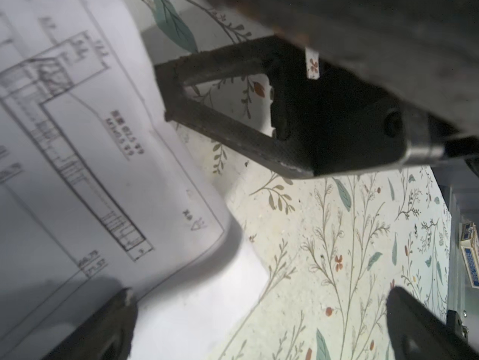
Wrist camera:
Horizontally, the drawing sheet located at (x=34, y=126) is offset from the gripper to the left.
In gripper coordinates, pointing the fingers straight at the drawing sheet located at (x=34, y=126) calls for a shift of 70 mm to the left and 60 mm up.
